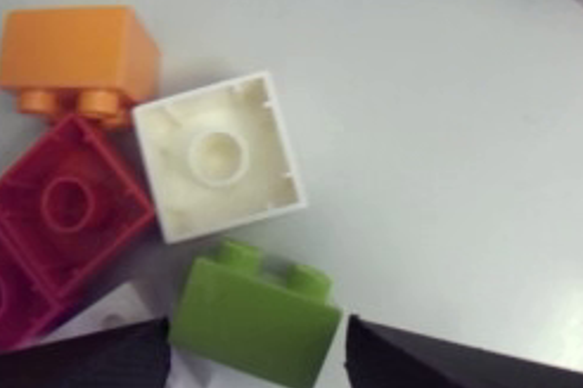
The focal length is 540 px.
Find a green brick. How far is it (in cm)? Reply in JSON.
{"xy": [257, 320], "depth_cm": 12.0}
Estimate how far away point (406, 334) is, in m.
0.104
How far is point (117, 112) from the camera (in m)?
0.117
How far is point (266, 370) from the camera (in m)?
0.120
